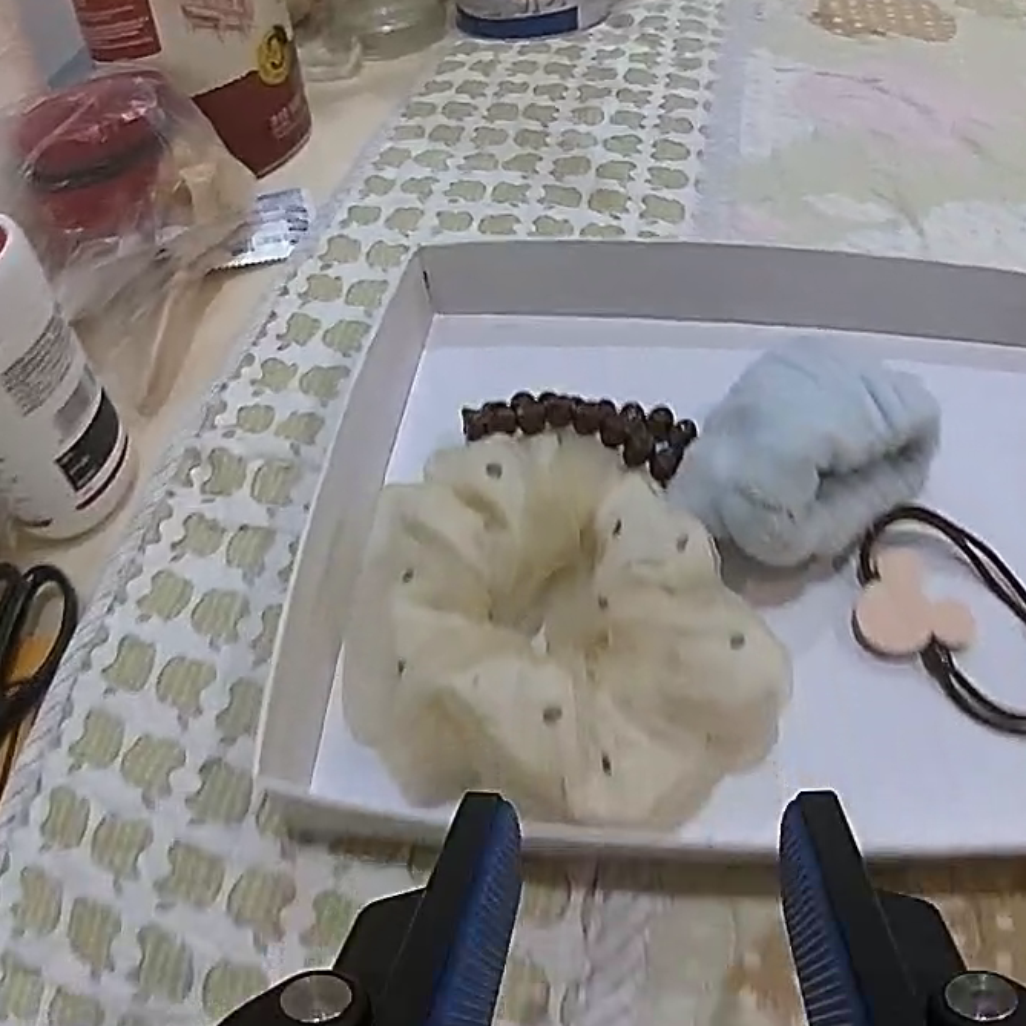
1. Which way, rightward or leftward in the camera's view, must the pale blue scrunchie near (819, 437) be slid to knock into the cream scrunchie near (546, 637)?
leftward
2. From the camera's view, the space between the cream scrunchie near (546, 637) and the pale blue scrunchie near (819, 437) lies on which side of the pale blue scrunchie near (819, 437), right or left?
left
